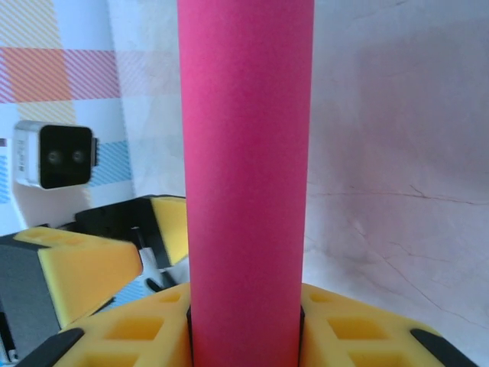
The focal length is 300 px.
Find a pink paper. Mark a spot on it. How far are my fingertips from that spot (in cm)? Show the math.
Where the fingertips would meet: at (245, 297), depth ≈ 9.3 cm
Pink paper: at (247, 49), depth ≈ 5.4 cm
Forward = object depth - fingertip depth = 5.4 - 9.3 = -3.9 cm
Right of the fingertips ≈ 0.0 cm
Down from the fingertips ≈ -5.9 cm
Straight-line distance = √(forward² + right² + down²) = √((-3.9)² + 0.0² + (-5.9)²) = 7.1 cm
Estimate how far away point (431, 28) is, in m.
0.113
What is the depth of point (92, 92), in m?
0.556
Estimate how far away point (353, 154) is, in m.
0.154
